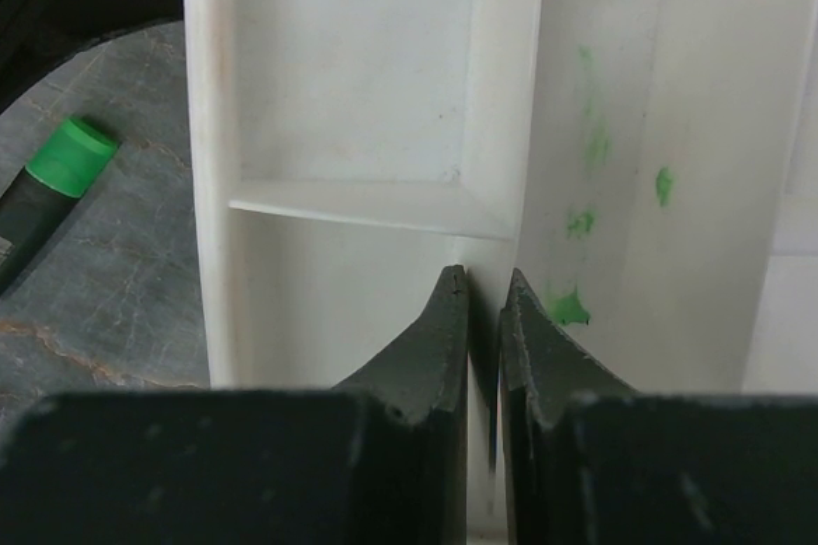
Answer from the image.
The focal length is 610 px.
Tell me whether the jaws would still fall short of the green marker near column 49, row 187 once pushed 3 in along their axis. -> yes
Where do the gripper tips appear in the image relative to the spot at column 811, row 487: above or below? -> above
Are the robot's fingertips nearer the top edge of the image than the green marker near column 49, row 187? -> no
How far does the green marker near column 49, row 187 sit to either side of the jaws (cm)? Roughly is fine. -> left: 22 cm
